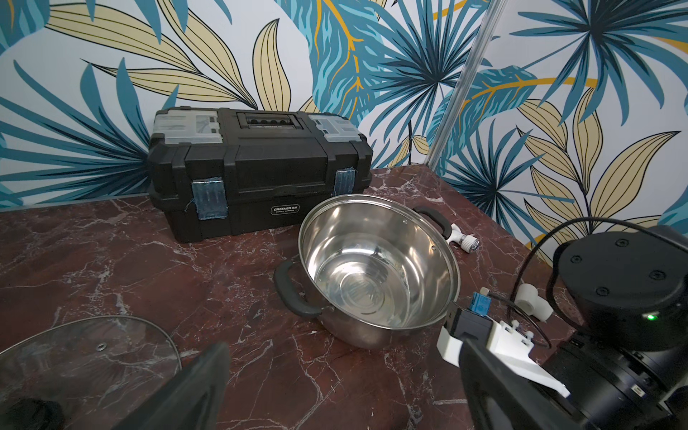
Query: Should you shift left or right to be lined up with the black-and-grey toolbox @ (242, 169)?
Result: left
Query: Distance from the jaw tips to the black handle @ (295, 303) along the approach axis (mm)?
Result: ~145 mm
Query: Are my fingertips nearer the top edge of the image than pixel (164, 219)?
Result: no
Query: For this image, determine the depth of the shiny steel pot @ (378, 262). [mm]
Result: ~508 mm
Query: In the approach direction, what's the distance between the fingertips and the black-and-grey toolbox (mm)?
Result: ~336 mm
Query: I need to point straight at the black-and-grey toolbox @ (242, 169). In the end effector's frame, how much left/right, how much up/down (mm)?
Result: left: 172 mm and down: 33 mm
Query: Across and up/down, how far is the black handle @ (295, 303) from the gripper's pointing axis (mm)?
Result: left: 57 mm and down: 127 mm
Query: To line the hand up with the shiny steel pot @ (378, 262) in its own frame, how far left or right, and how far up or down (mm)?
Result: right: 74 mm and down: 226 mm
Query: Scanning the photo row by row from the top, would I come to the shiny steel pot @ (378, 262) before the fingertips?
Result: yes
